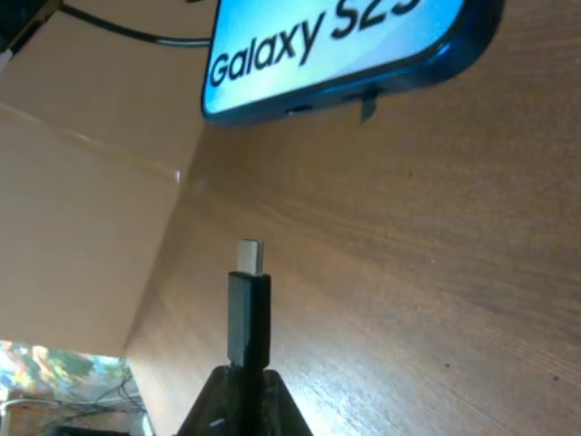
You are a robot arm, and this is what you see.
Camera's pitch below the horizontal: 34°
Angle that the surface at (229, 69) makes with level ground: 10°
